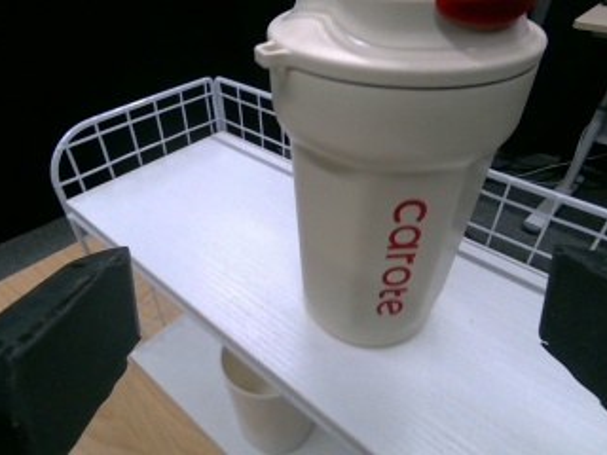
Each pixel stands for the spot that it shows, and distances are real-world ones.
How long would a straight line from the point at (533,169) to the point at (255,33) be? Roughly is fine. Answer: Measured point to point, the point at (533,169) and the point at (255,33) are 55 inches apart.
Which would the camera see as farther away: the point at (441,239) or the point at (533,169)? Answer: Ranking the point at (441,239) and the point at (533,169) by depth, the farther comes out as the point at (533,169).
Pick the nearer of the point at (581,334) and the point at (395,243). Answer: Comparing the point at (581,334) with the point at (395,243), the nearer to the camera is the point at (581,334).
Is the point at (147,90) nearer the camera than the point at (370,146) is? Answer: No
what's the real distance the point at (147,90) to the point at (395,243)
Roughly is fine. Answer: As the crow flies, the point at (147,90) to the point at (395,243) is 57 inches.
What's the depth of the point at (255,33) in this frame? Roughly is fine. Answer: The range from the camera to the point at (255,33) is 62 inches.
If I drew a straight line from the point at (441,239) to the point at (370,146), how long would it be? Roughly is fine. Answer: The straight-line distance between the point at (441,239) and the point at (370,146) is 2 inches.
